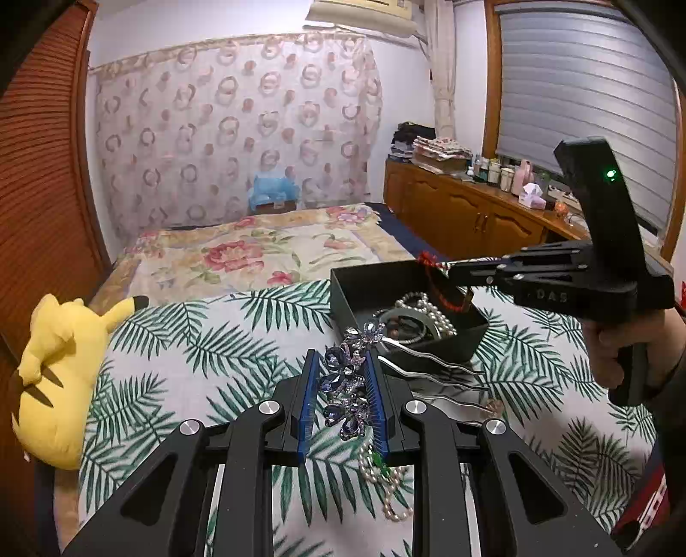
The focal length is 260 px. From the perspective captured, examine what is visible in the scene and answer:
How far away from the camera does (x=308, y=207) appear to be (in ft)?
6.791

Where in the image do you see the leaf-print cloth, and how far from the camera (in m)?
(206, 343), 0.264 m

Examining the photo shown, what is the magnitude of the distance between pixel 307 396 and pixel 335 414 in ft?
0.092

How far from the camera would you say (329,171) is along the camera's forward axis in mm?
1973

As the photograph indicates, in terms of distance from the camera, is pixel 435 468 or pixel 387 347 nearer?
pixel 435 468

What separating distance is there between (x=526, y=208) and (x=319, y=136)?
1.556 metres

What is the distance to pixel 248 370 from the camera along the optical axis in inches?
9.49

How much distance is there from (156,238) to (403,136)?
1935 mm

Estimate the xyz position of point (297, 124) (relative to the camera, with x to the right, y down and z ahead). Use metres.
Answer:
(-0.347, -1.273, 1.702)

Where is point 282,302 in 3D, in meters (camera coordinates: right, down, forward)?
(-0.077, 0.014, 0.329)

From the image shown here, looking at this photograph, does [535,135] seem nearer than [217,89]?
Yes

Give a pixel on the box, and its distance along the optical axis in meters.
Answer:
(356, 278), 0.298 meters

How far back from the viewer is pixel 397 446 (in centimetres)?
6.6

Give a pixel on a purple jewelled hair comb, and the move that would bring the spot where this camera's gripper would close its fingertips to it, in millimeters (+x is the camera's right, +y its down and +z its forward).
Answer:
(345, 386), offset (2, 8, -15)

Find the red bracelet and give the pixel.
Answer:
(446, 291)

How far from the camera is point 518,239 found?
111.6 cm

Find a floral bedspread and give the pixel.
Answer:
(266, 253)

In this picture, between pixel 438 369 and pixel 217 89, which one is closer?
pixel 438 369

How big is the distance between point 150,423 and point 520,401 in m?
0.366

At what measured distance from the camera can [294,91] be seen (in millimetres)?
1533

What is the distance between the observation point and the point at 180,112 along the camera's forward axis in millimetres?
1288

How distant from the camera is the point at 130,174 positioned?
134.8cm

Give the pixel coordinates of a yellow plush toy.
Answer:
(56, 369)
